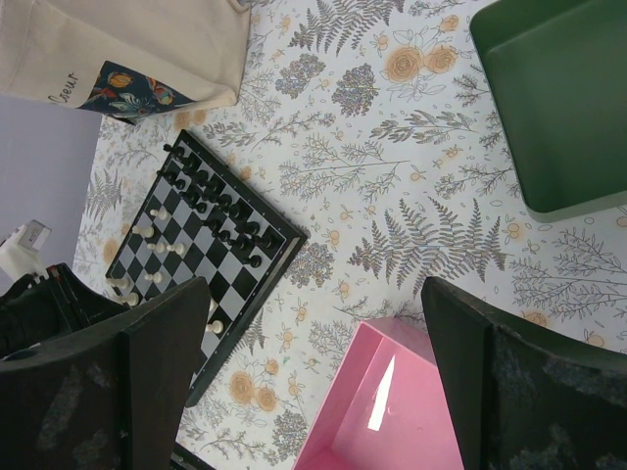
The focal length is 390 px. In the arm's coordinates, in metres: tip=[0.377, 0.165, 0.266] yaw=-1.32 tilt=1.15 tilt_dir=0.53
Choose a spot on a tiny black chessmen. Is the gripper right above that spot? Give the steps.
Tiny black chessmen: pixel (201, 224)
Where the gripper would land: (458, 304)
Error right in the picture ≈ -0.325 m
Error up in the picture ≈ 0.114 m
Picture right, in the arm's axes = (cos(yaw), sin(yaw)) = (cos(-1.32), sin(-1.32)) = (0.248, -0.969)
Picture up, in the arm's axes = (-sin(yaw), cos(yaw)) = (0.969, 0.248)
Move = error right × picture right + error up × picture up = -0.325 × (0.248, -0.969) + 0.114 × (0.969, 0.248) = (0.030, 0.343) m
New position = tip + move = (0.377, 0.165) + (0.030, 0.343) = (0.407, 0.508) m
Length of the move = √(0.030² + 0.343²) = 0.344 m
Lined up (within 0.02 m)? 0.344 ≥ 0.02, so no
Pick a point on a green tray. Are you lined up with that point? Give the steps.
Green tray: pixel (552, 54)
Where the gripper would land: (458, 304)
Error right in the picture ≈ 0.100 m
Error up in the picture ≈ 0.215 m
Picture right, in the arm's axes = (cos(yaw), sin(yaw)) = (cos(-1.32), sin(-1.32)) = (0.248, -0.969)
Picture up, in the arm's axes = (-sin(yaw), cos(yaw)) = (0.969, 0.248)
Move = error right × picture right + error up × picture up = 0.100 × (0.248, -0.969) + 0.215 × (0.969, 0.248) = (0.233, -0.044) m
New position = tip + move = (0.377, 0.165) + (0.233, -0.044) = (0.610, 0.121) m
Length of the move = √(0.233² + (-0.044)²) = 0.237 m
Lined up (within 0.02 m)? 0.237 ≥ 0.02, so no
